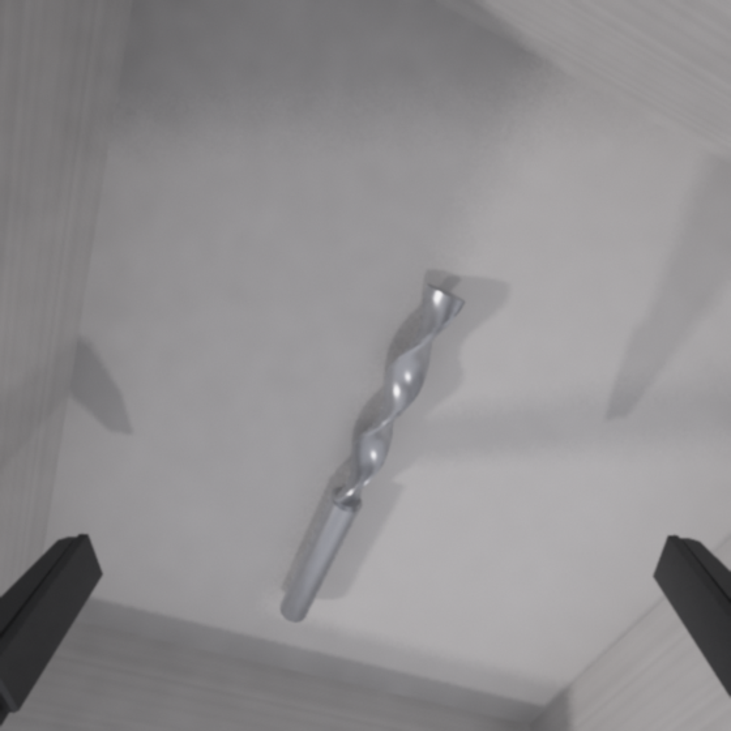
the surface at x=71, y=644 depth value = 13.3cm
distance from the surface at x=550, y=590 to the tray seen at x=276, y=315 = 11.1cm
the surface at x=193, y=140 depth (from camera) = 8.0cm
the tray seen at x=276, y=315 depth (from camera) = 9.5cm
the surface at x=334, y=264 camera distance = 9.0cm
